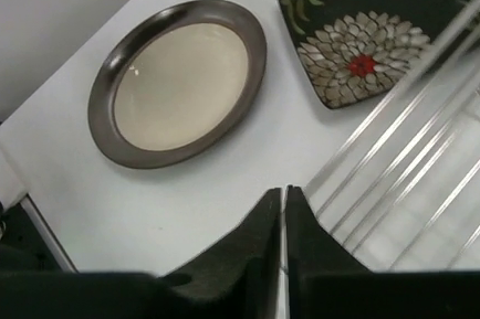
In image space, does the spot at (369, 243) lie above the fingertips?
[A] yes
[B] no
[B]
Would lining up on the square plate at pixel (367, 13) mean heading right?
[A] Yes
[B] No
[A]
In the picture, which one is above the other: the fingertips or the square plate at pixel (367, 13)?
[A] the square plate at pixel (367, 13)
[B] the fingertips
[A]
